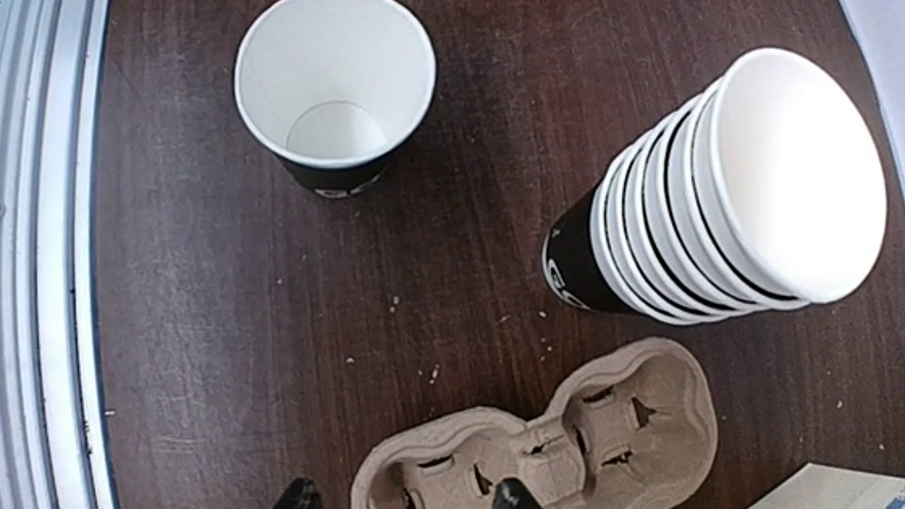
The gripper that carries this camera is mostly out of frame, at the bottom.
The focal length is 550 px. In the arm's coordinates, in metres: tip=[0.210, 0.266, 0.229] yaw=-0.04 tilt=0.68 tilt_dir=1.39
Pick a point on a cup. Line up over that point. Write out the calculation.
Cup: pixel (336, 60)
Going straight down, the gripper lands at: (362, 405)
Gap right in the picture ~ -0.016 m
Gap up in the picture ~ 0.185 m
Picture right, in the arm's axes = (cos(yaw), sin(yaw)) = (cos(-0.04), sin(-0.04)) = (0.999, -0.040)
Picture up, in the arm's axes = (-sin(yaw), cos(yaw)) = (0.040, 0.999)
Move = gap right * picture right + gap up * picture up = -0.016 * (0.999, -0.040) + 0.185 * (0.040, 0.999) = (-0.009, 0.185) m
New position = tip + move = (0.210, 0.266) + (-0.009, 0.185) = (0.201, 0.451) m
Length of the move = sqrt((-0.009)**2 + 0.185**2) = 0.185 m
Lined up already (within 0.02 m)? 0.185 >= 0.02, so no
